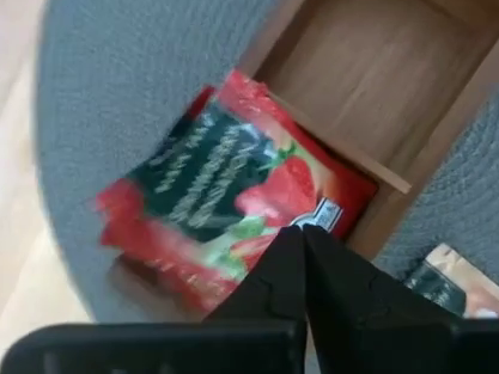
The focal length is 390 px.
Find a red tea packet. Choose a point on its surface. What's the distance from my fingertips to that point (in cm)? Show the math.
Where the fingertips would meet: pixel (297, 235), depth ≈ 11.0 cm
Red tea packet: pixel (224, 182), depth ≈ 12.8 cm
Forward = object depth - fingertip depth = 12.8 - 11.0 = 1.8 cm
Right of the fingertips ≈ -2.2 cm
Down from the fingertips ≈ -1.4 cm
Distance = sqrt(forward^2 + right^2 + down^2) = sqrt(1.8^2 + (-2.2)^2 + (-1.4)^2) = 3.2 cm
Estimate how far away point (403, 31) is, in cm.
16.5
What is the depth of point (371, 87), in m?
0.169
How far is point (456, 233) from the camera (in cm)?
17.3
